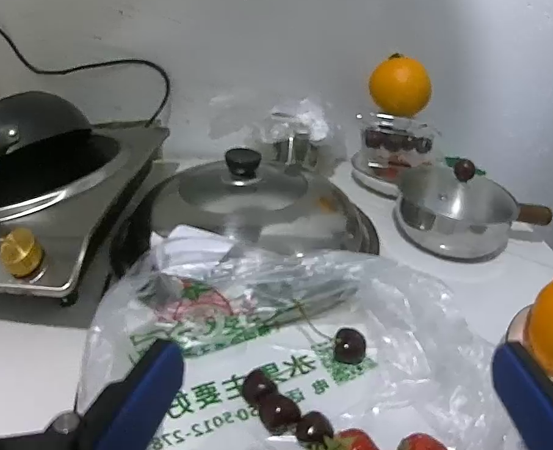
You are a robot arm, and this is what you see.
depth reading for pixel column 192, row 328	30 centimetres
viewer distance to pixel column 393, row 361	28 centimetres
pixel column 501, row 428 to pixel column 192, row 328 straight line	25 centimetres
further back: pixel column 220, row 33 or pixel column 438, row 233	Pixel column 220, row 33
viewer distance to pixel column 504, row 15	54 centimetres
